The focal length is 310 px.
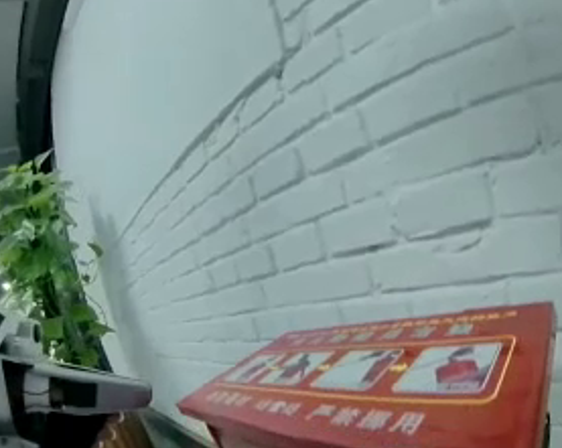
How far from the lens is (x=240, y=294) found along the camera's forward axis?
0.640m

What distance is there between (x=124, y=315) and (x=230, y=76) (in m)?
1.381

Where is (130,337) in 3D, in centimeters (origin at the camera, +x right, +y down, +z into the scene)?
(-82.3, 55.2, 155.8)

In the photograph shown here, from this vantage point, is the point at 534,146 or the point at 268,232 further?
the point at 268,232

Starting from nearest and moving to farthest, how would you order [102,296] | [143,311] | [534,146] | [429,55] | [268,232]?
[534,146] → [429,55] → [268,232] → [143,311] → [102,296]

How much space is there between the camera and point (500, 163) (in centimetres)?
25.9

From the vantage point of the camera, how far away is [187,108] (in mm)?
702

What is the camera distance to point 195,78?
66.4 centimetres

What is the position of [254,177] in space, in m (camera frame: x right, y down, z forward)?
(-0.045, -0.079, 0.551)

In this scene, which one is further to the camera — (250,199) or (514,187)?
(250,199)

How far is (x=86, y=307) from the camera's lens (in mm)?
1313

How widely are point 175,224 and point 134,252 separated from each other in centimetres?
43.0

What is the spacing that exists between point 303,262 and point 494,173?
30.3 centimetres

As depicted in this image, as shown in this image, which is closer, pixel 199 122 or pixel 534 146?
pixel 534 146

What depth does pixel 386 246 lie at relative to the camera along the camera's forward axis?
1.205ft

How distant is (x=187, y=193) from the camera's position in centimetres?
74.7

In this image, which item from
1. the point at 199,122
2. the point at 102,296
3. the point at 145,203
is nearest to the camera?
the point at 199,122

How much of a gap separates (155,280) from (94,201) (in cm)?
80.3

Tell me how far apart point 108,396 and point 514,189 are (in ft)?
1.354

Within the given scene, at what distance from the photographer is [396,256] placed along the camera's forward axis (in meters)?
0.357

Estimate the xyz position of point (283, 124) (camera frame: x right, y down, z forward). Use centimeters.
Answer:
(0.0, -15.1, 48.7)

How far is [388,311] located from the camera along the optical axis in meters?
0.371

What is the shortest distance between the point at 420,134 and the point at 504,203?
0.391 feet
